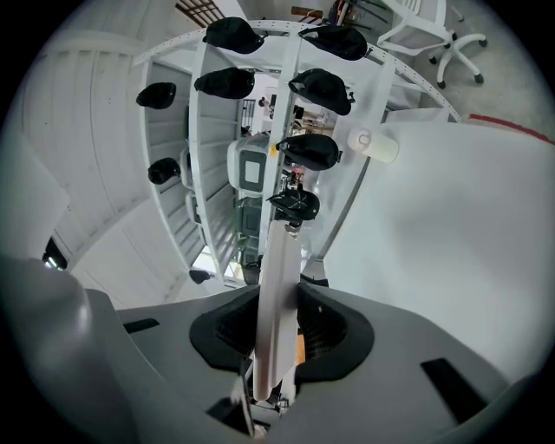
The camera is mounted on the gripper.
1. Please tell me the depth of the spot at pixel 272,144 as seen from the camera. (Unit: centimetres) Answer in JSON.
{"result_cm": 52.2}
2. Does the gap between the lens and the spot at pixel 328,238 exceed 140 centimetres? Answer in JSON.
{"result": false}
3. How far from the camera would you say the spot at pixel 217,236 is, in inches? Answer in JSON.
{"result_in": 41.1}
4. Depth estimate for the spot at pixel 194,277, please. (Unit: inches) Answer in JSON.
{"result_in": 46.8}
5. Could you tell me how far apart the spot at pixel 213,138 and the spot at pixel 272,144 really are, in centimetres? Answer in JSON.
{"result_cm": 46.3}
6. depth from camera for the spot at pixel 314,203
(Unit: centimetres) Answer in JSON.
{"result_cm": 64.7}
